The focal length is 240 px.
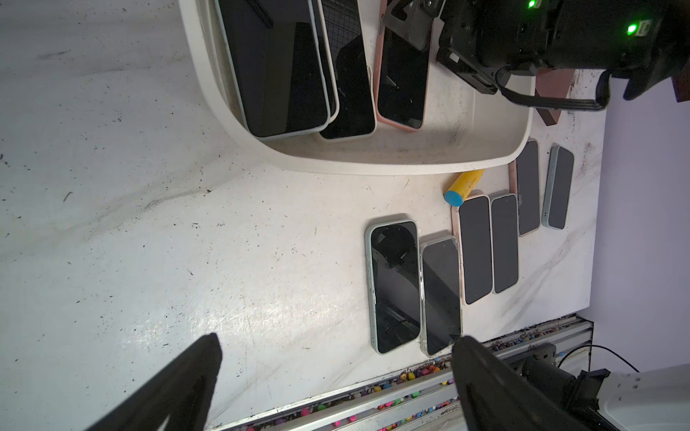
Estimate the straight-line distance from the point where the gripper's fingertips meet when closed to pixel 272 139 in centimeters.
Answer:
16.9

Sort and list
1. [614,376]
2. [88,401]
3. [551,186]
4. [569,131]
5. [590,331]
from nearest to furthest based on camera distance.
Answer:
[88,401] → [614,376] → [551,186] → [569,131] → [590,331]

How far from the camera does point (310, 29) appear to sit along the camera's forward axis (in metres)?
0.207

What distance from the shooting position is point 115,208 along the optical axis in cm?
18.4

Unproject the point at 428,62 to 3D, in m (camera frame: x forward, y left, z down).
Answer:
(0.306, -0.113, -0.178)

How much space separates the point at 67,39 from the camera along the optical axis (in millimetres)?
168

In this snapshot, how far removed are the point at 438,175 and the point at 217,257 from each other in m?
0.289

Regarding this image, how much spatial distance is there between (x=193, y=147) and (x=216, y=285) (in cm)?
11.4

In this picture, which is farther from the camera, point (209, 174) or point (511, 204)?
point (511, 204)

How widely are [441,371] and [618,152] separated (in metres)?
0.659

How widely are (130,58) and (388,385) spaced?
0.424 meters

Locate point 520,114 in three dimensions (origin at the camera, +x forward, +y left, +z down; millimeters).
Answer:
(297, -222, -113)

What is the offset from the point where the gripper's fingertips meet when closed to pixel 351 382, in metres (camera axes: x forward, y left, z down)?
(0.194, -0.014, 0.140)

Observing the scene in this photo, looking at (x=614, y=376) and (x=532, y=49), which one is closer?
(x=532, y=49)

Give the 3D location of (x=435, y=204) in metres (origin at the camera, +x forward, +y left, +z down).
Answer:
(0.340, -0.135, -0.011)

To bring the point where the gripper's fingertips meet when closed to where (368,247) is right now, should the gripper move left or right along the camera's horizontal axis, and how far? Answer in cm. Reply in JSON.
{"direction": "right", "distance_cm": 3.4}

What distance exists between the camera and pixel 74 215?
0.174 m

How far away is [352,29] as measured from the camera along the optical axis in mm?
252

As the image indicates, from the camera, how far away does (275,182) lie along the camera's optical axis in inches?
9.32

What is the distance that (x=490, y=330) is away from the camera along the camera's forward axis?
0.415 metres

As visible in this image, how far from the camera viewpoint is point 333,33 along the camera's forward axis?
0.796 ft

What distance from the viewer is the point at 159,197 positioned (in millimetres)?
196

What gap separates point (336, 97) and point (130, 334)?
0.252 metres

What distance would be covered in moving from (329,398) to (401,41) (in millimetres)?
406

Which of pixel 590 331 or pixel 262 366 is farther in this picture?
pixel 590 331

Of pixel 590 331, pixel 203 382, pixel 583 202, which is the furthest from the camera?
pixel 590 331

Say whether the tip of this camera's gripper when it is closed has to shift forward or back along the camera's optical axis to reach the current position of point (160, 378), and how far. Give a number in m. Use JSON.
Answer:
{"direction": "back", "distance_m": 0.025}
